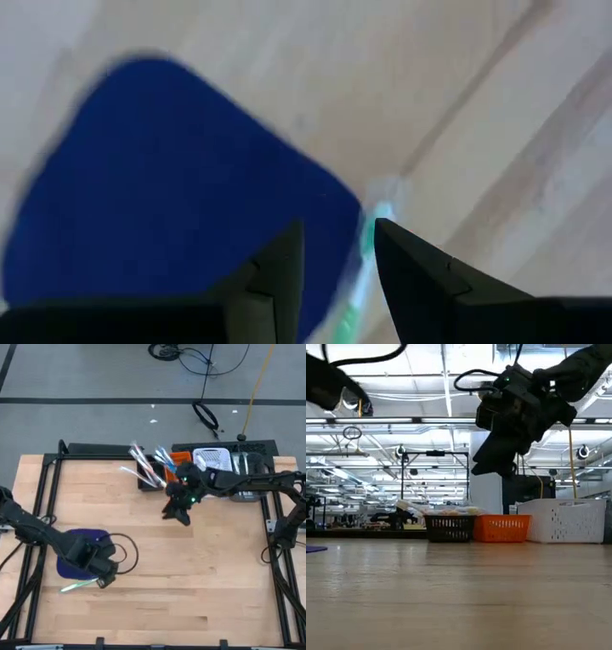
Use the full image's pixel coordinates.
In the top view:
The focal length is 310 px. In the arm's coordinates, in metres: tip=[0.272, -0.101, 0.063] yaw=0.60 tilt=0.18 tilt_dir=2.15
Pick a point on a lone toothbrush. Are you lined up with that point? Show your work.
Lone toothbrush: pixel (362, 275)
Going straight down, the gripper lands at: (326, 188)
Offset right in the image ~ 0.022 m
Offset up in the image ~ -0.053 m
Image right, in the arm's axes = (cos(yaw), sin(yaw)) = (cos(0.60), sin(0.60)) = (0.825, 0.565)
Image up, in the arm's axes = (-sin(yaw), cos(yaw)) = (-0.565, 0.825)
Move = offset right * image right + offset up * image up = 0.022 * (0.825, 0.565) + (-0.053) * (-0.565, 0.825) = (0.048, -0.031) m
New position = tip + move = (0.272, -0.101) + (0.048, -0.031) = (0.320, -0.132) m
Distance to move = sqrt(0.048**2 + (-0.031)**2) = 0.057 m
Lined up (within 0.02 m)? 0.057 >= 0.02, so no
